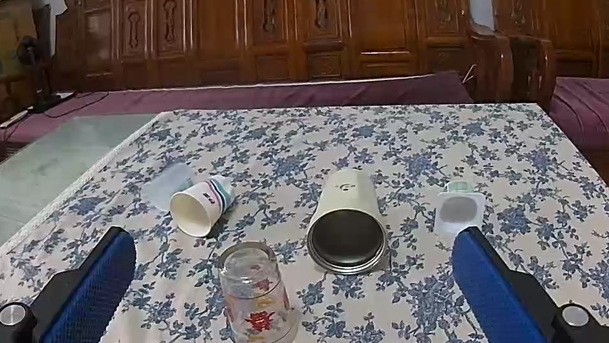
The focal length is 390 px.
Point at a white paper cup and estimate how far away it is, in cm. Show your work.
Location: (198, 206)
Edge pixels: (193, 184), (213, 224)
Span in pixels = √((213 − 193)² + (224 − 184)²) = 45 px
Actual span ≈ 6.2 cm
Distance from the camera = focal length × actual span / span in pixels = 390 × 6.2 / 45 = 53.7 cm
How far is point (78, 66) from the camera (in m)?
1.93
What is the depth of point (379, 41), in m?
1.51
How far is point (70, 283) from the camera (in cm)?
8.1
